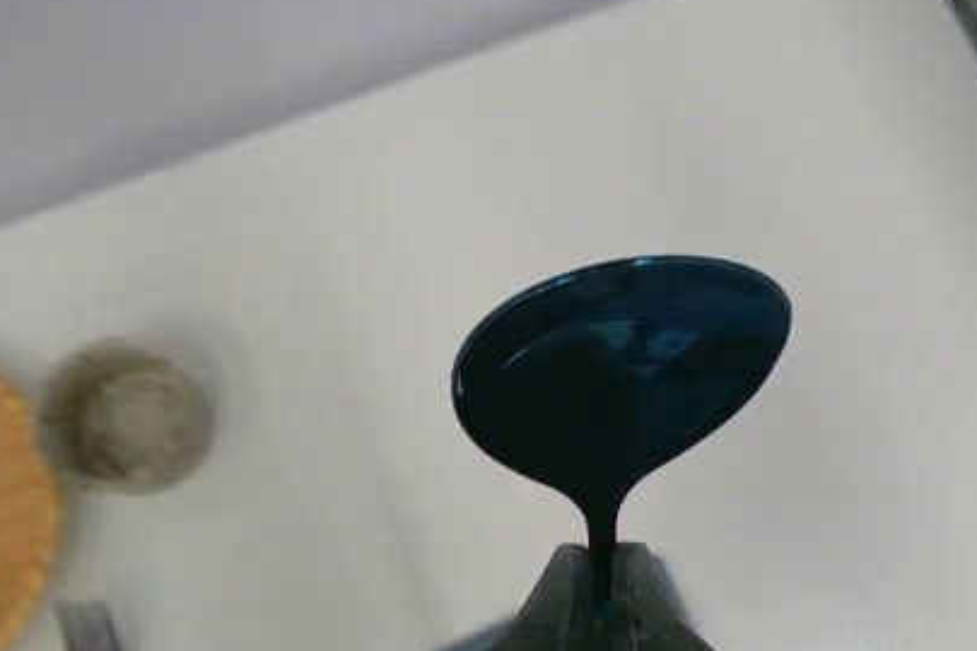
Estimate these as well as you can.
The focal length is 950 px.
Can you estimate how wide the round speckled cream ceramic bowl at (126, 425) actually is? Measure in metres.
Somewhere near 0.085 metres.
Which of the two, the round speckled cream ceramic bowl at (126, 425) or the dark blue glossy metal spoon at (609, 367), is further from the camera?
The round speckled cream ceramic bowl is the more distant one.
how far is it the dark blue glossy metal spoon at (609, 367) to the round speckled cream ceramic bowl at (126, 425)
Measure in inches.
Roughly 16.5 inches in a straight line.
